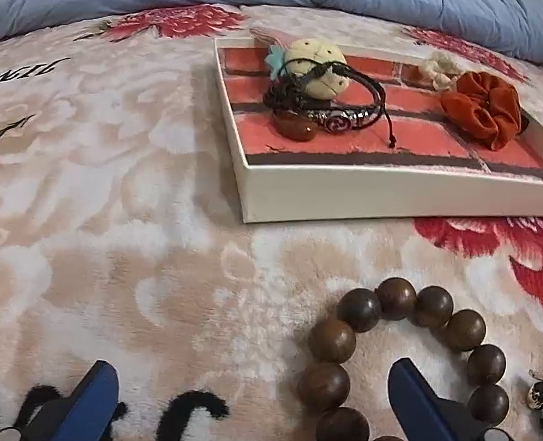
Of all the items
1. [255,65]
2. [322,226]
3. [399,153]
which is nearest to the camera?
[322,226]

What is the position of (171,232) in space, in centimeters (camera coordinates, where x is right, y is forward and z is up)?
(-5.1, 17.8, -0.5)

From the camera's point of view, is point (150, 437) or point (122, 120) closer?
point (150, 437)

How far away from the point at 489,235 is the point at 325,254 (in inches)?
4.70

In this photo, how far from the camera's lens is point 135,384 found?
0.121 metres

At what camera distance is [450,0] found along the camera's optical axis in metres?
0.665

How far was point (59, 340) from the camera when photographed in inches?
5.04

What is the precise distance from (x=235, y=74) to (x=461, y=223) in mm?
244

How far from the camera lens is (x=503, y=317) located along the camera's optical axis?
0.160m

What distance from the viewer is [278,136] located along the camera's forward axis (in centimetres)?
24.8

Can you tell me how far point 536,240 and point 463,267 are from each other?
9.0cm

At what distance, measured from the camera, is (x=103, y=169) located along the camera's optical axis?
214 millimetres

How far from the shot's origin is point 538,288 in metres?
0.177

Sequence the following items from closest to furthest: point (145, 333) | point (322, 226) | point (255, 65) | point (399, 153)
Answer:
1. point (145, 333)
2. point (322, 226)
3. point (399, 153)
4. point (255, 65)

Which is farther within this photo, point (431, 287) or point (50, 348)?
point (431, 287)

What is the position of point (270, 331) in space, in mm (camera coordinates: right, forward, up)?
(0, 145, -46)

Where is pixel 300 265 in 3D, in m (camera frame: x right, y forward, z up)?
(0.014, 0.172, -0.022)

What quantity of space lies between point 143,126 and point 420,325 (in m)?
0.226

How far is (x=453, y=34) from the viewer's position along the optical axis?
70.5cm

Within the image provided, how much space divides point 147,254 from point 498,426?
0.185 m

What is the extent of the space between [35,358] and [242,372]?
0.294 feet

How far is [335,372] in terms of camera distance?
12.0 cm

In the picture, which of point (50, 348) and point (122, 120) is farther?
point (122, 120)
